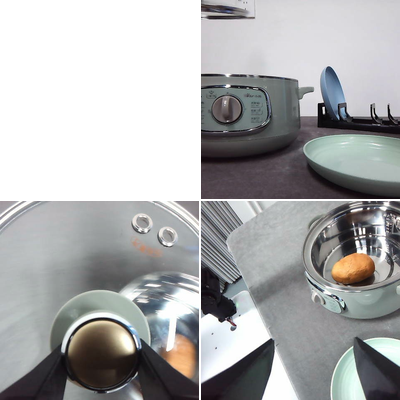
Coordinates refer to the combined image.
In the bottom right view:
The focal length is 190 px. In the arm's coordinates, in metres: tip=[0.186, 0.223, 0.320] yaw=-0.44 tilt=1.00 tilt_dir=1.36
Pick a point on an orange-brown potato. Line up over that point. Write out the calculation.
Orange-brown potato: at (353, 268)
Where the gripper would land: (364, 398)
Gap right in the picture ≈ 0.021 m (measured parallel to the ground, though from here the point appears left of the landing spot)
Gap up in the picture ≈ 0.225 m
Picture right, in the arm's axes = (cos(yaw), sin(yaw)) = (cos(-0.44), sin(-0.44)) = (0.905, -0.426)
Picture up, in the arm's axes = (-sin(yaw), cos(yaw)) = (0.426, 0.905)
Move = gap right × picture right + gap up × picture up = 0.021 × (0.905, -0.426) + 0.225 × (0.426, 0.905) = (0.115, 0.195) m
Goal = tip + move = (0.186, 0.223) + (0.115, 0.195) = (0.301, 0.418) m
Distance to move = √(0.115² + 0.195²) = 0.226 m
Lined up before the move (within 0.02 m)? 0.226 ≥ 0.02, so no
